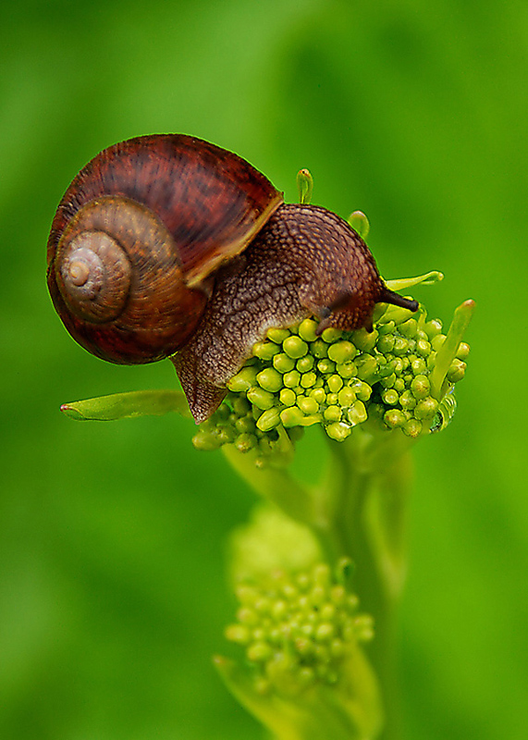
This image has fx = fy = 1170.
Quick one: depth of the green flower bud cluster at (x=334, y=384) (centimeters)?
About 10.7 centimeters
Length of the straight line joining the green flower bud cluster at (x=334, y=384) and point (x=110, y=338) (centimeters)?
About 2.3 centimeters
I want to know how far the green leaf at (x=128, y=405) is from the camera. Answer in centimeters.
About 11.3 centimeters
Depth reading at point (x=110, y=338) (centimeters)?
About 11.3 centimeters
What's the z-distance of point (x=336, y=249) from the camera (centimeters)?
About 11.2 centimeters
